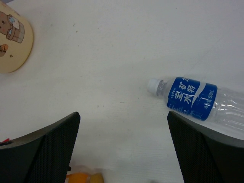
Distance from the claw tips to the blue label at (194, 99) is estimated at 144 millimetres.
